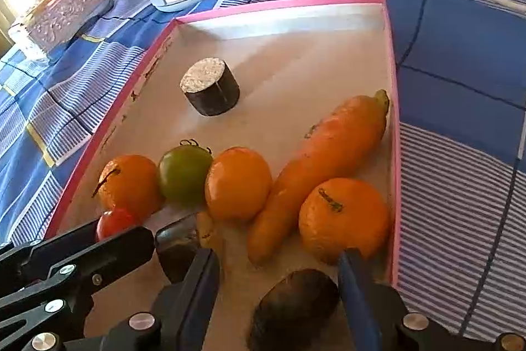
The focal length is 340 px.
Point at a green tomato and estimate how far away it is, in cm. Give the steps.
Location: (185, 164)
Edge pixels: (176, 203), (190, 140)
Size in pixels = √((190 - 176)² + (203 - 140)²) = 65 px
Physical size ≈ 3.5 cm
Depth = focal length × physical size / size in pixels = 340 × 3.5 / 65 = 18.3 cm
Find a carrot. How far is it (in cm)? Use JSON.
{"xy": [335, 147], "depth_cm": 16.0}
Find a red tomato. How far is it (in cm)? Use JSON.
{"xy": [114, 222], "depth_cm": 15.1}
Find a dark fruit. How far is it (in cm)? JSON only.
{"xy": [289, 317], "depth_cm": 11.4}
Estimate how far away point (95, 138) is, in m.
0.206
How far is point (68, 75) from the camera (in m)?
0.375
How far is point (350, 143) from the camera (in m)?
0.162
